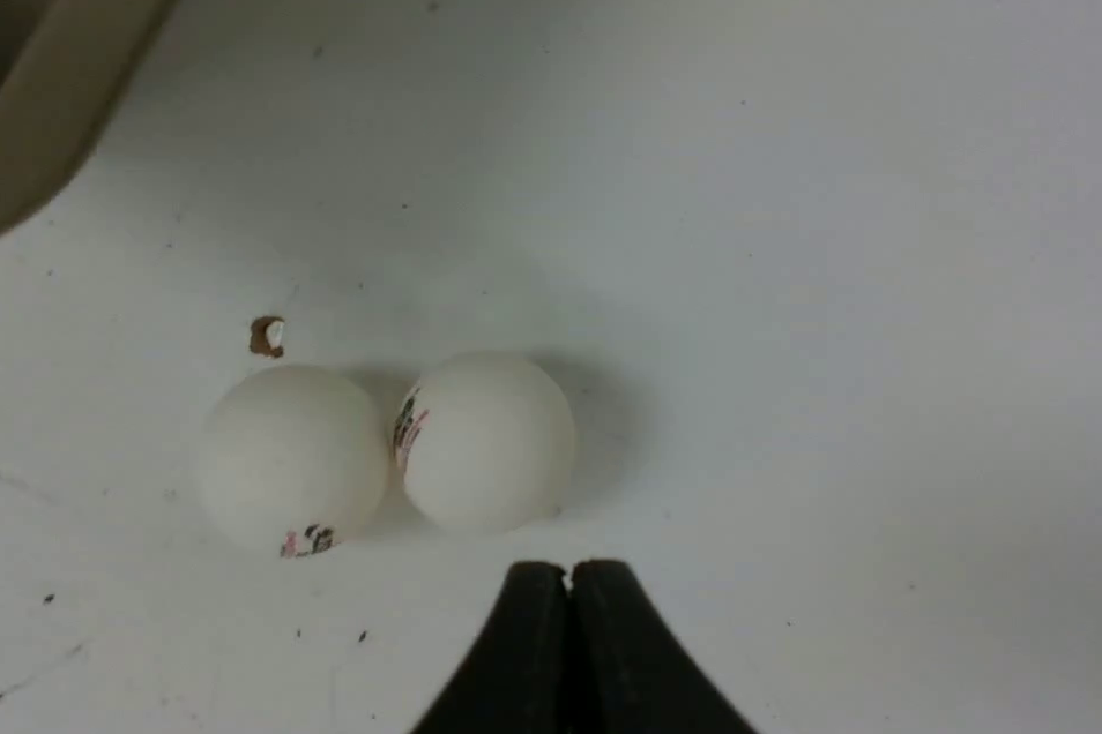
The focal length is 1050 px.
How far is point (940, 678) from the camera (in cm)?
27.3
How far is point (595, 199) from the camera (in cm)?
26.0
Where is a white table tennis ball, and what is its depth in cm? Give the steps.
Position in the image: (484, 426)
Endpoints: (457, 356), (512, 527)
Size in the image = sqrt((512 - 457)^2 + (527 - 356)^2) = 180 px
Actual size: about 3.9 cm
Depth = focal length * actual size / size in the image = 1050 * 3.9 / 180 = 22.8 cm
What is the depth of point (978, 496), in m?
0.275
